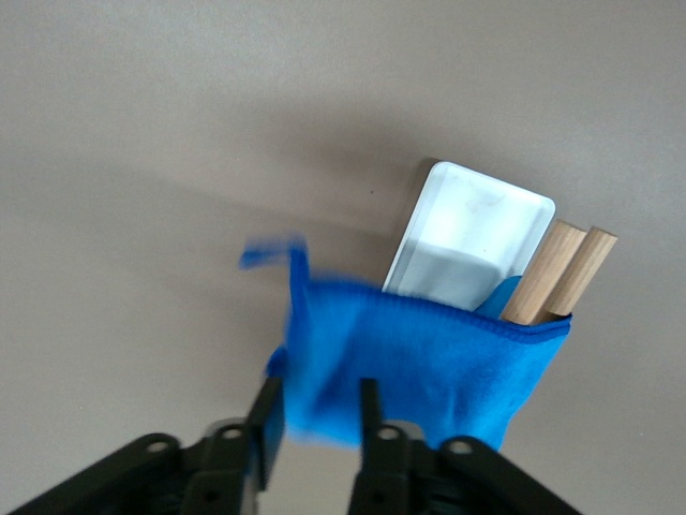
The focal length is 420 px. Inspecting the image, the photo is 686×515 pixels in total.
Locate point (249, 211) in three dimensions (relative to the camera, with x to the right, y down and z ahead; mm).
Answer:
(-75, -39, 322)

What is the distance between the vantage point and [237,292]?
346 mm

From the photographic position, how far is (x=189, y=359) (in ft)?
1.198

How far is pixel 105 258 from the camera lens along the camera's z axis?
32.7cm

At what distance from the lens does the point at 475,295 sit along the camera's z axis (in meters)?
0.354

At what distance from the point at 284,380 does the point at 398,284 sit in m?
0.191

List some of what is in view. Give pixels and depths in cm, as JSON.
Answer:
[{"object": "bright blue towel", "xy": [429, 366], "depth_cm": 19.6}]

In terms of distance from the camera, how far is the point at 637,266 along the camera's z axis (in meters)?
0.361

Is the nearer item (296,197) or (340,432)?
(340,432)

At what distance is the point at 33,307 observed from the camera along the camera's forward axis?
1.108ft

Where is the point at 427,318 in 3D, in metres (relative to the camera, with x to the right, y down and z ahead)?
(0.038, 0.026, 0.196)

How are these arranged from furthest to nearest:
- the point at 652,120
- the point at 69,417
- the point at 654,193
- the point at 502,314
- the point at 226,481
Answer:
the point at 69,417, the point at 654,193, the point at 652,120, the point at 502,314, the point at 226,481

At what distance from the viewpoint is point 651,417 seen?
16.71 inches

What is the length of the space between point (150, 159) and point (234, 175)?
0.061 meters

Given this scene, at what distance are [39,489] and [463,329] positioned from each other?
45.5cm

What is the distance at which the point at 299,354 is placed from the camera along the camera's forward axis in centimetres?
17.7

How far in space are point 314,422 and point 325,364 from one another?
2.4 centimetres

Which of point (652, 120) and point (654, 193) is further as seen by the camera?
point (654, 193)
